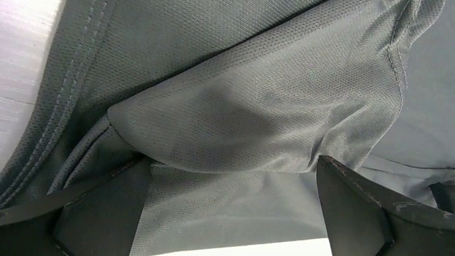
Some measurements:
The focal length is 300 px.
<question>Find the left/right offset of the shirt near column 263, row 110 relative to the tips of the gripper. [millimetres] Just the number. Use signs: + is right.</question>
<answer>16</answer>
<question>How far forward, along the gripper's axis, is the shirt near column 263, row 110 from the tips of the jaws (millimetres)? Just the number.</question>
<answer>25</answer>
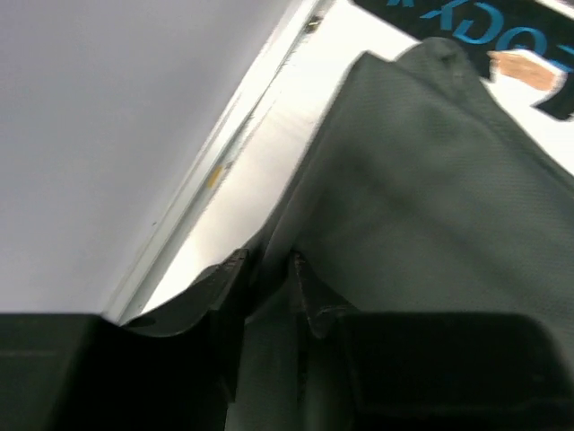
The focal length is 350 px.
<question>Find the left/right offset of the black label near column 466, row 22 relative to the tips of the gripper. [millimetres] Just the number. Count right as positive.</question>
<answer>82</answer>
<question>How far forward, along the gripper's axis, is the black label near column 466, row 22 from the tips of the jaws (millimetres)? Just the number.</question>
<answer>73</answer>
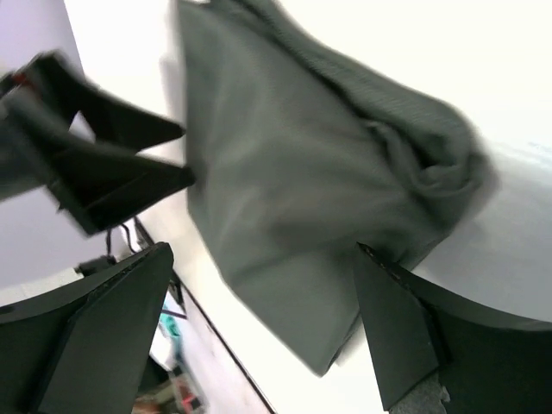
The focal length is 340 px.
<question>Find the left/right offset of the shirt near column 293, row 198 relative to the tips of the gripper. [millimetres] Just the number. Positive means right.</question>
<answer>15</answer>
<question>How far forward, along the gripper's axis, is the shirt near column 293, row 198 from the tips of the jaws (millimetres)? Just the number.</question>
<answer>34</answer>
